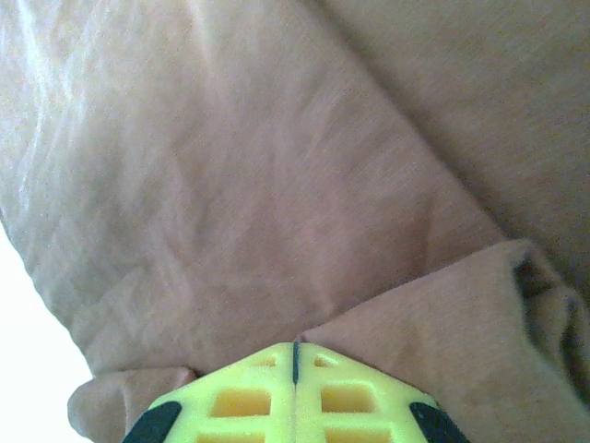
Query: Can you tell how far pixel (x=489, y=144) is from the camera? In centimeters, please. Answer in a sentence.
Result: Pixel (x=489, y=144) sits about 7.7 cm away.
Query: the camera and pixel (x=108, y=383) less than 10 cm apart? Answer yes or no.
Result: No.
Query: Determine whether pixel (x=513, y=93) is located at a distance greater than 3.5 cm from the camera. Answer yes or no.
Result: Yes.
